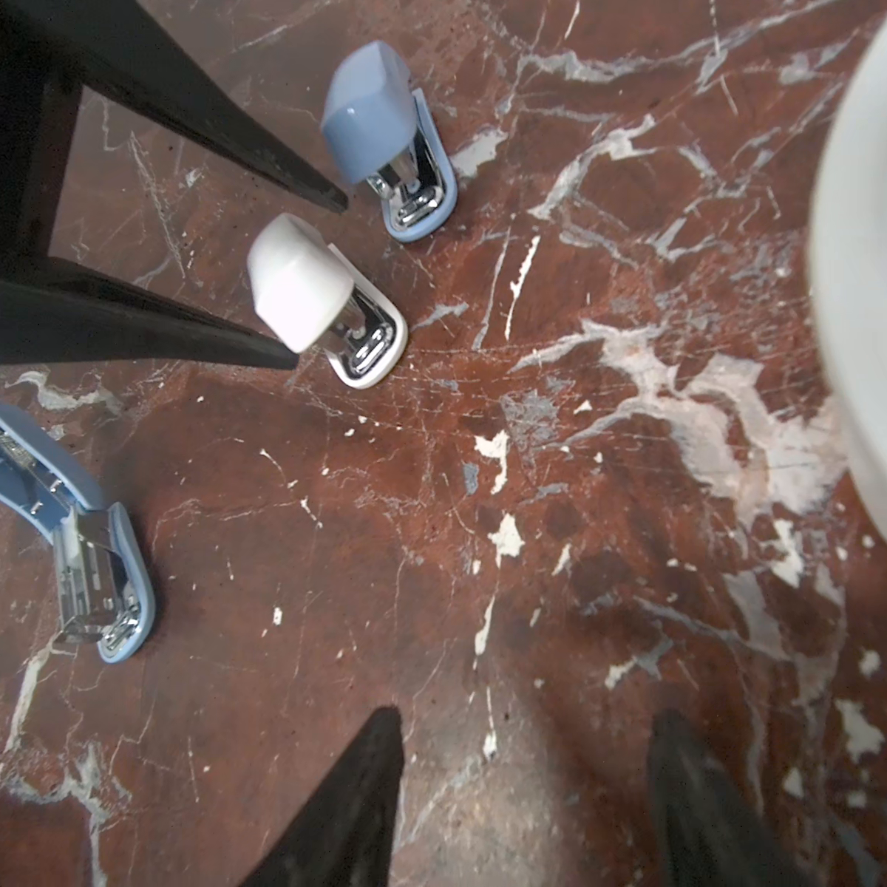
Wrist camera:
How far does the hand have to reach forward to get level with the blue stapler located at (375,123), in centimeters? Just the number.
10
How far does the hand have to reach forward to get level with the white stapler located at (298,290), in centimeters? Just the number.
8
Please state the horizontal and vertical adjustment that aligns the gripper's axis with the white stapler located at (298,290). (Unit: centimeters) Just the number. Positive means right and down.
(-6, -6)
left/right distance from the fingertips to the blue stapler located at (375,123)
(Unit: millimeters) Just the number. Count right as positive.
-39
